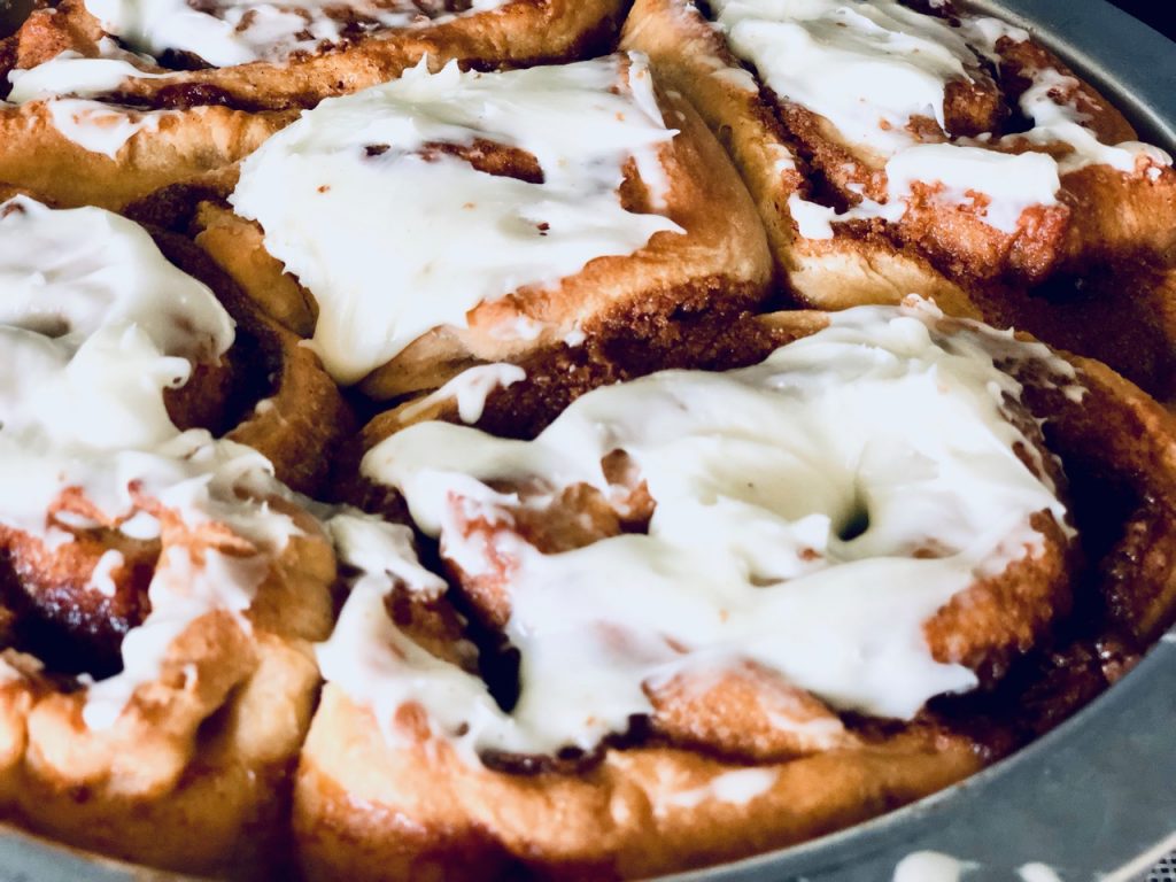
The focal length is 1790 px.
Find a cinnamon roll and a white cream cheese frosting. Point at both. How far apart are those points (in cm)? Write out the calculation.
Cinnamon roll: at (489, 225), depth ~ 24.3 cm
White cream cheese frosting: at (720, 541), depth ~ 20.8 cm
Difference across the image ~ 5.0 cm
Depth difference = 24.3 - 20.8 = 3.5 cm
Total distance = sqrt(difference across the image**2 + depth difference**2) = sqrt(5.0**2 + 3.5**2) = 6.1 cm
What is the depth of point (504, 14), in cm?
29.6
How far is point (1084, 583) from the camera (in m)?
0.220
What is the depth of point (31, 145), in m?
0.273
